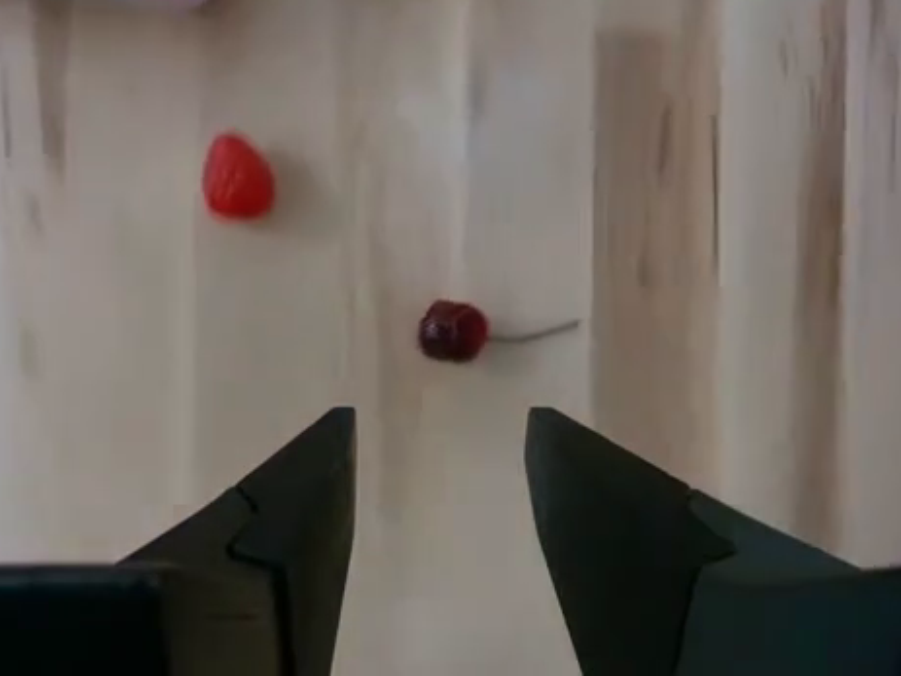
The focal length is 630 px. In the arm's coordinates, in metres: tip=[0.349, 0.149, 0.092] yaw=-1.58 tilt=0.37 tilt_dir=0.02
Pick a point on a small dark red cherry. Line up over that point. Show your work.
Small dark red cherry: at (454, 328)
Going straight down, the gripper lands at: (431, 395)
Error right in the image ≈ 0.007 m
Error up in the image ≈ 0.021 m
Image right, in the arm's axes = (cos(yaw), sin(yaw)) = (cos(-1.58), sin(-1.58)) = (-0.009, -1.000)
Image up, in the arm's axes = (-sin(yaw), cos(yaw)) = (1.000, -0.009)
Move = error right · image right + error up · image up = 0.007 · (-0.009, -1.000) + 0.021 · (1.000, -0.009) = (0.021, -0.007) m
Target = tip + move = (0.349, 0.149) + (0.021, -0.007) = (0.370, 0.142) m
Distance to move = √(0.021² + (-0.007)²) = 0.022 m
Lined up before moving (within 0.02 m)? 0.022 ≥ 0.02, so no
